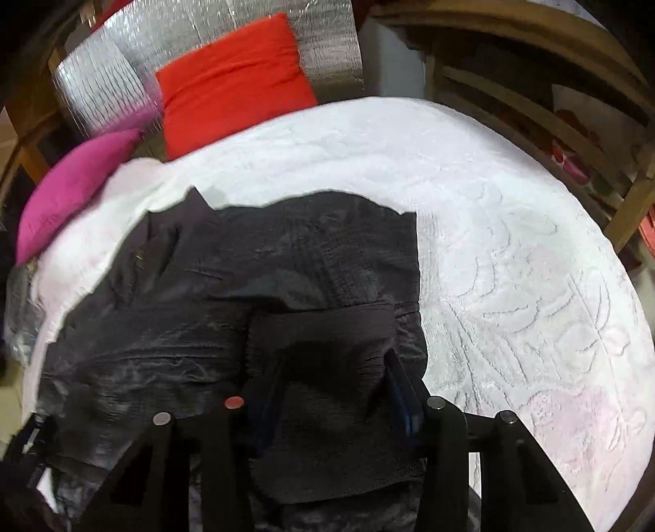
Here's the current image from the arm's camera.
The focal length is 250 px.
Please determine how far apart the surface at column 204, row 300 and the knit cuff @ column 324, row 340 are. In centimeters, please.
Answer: 8.5 centimeters.
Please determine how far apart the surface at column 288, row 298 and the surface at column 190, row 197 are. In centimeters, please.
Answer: 23.1 centimeters.
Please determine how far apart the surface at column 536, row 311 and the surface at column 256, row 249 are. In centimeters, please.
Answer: 21.8 centimeters.
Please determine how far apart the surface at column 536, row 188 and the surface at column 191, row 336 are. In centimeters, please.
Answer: 37.1 centimeters.
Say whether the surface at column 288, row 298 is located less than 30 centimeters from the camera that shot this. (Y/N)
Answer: Y.
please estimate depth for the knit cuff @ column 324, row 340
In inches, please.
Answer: 4.8 inches.
